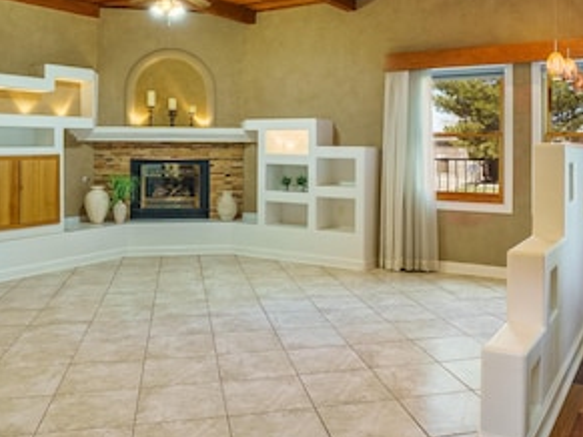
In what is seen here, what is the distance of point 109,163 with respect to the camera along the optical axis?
7.48m

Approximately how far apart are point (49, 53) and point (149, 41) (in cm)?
114

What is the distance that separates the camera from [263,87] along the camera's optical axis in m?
7.54

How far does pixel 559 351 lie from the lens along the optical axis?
3215 millimetres

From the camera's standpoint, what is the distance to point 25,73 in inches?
264

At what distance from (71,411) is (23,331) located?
1556 mm

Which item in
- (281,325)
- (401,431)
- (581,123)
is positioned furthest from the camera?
(581,123)

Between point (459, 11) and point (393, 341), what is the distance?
12.0 feet

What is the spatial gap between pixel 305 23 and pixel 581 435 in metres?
5.53

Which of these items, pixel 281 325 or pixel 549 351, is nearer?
pixel 549 351

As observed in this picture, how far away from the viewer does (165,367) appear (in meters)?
3.78

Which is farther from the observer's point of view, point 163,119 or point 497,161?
point 163,119

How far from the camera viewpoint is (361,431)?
115 inches

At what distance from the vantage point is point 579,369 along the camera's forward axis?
356 centimetres

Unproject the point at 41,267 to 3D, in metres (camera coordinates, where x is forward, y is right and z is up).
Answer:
(6.47, -2.51, -0.46)

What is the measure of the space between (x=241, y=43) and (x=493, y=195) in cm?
366

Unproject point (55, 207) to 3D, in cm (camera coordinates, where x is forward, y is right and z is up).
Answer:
(674, -250, 15)

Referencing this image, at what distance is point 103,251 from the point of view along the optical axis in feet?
23.2

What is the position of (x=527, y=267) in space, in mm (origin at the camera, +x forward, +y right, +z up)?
(2709, 1056, -210)

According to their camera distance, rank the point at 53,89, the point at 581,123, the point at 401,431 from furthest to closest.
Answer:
the point at 53,89, the point at 581,123, the point at 401,431

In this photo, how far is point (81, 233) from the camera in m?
6.80

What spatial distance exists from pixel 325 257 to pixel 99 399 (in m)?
3.74

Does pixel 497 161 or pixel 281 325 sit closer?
pixel 281 325
